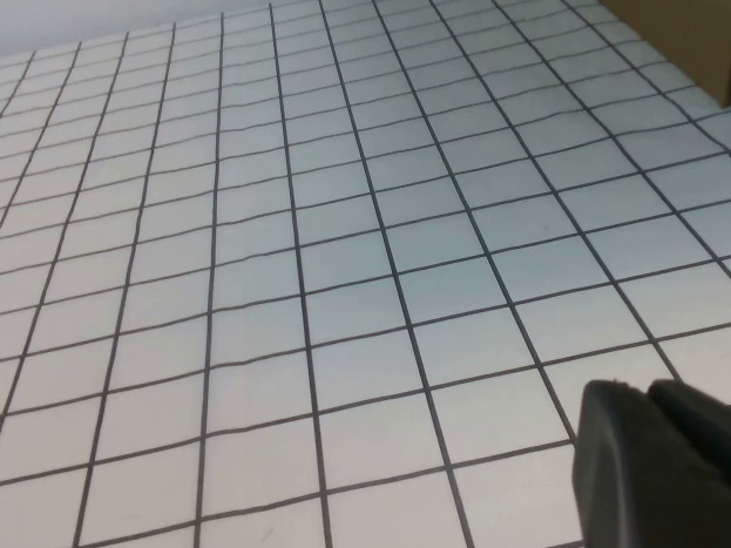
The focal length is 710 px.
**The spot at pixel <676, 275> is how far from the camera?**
31.3 cm.

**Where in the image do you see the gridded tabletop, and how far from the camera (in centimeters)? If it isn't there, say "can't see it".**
<344, 286>, 34.5 cm

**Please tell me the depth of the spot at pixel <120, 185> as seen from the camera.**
45.8 cm.

